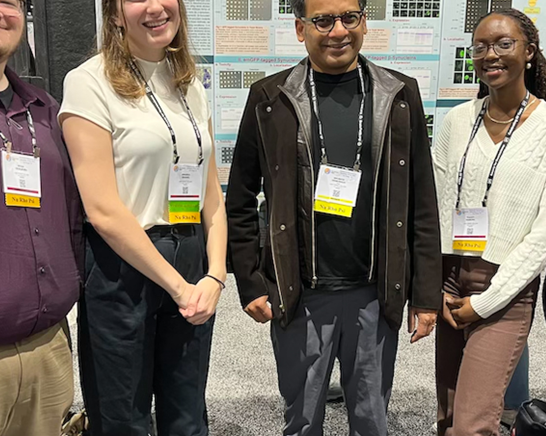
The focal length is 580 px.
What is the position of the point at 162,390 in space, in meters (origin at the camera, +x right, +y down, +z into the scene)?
(-0.31, 0.49, 1.66)

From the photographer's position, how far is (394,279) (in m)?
1.62

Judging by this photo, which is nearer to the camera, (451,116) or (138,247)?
(138,247)

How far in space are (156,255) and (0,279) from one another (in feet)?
1.18

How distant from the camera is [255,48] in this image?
7.01 feet

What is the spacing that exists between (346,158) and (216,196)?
15.3 inches

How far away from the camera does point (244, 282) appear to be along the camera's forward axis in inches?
66.9

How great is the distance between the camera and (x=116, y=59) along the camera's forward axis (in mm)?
1466

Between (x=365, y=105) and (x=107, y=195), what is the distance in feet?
2.44

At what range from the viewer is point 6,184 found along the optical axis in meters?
1.27

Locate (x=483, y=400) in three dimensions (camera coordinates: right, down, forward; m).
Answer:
(0.60, 0.51, 1.64)

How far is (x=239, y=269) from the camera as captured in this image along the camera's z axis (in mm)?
1706

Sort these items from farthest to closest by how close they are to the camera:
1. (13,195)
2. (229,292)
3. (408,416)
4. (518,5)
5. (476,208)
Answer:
(229,292), (408,416), (518,5), (476,208), (13,195)

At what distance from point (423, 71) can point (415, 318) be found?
101 cm

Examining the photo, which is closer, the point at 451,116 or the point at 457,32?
the point at 451,116

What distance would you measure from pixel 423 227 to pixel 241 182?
54 centimetres

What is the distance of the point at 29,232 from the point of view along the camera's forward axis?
132 centimetres

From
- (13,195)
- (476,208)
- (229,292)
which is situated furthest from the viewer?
(229,292)

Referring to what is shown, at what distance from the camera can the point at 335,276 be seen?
1652mm

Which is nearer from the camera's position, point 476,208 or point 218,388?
point 476,208

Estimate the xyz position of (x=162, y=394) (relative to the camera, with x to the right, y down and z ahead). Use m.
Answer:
(-0.31, 0.50, 1.66)

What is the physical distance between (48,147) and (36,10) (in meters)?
0.85

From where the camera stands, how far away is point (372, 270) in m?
1.65
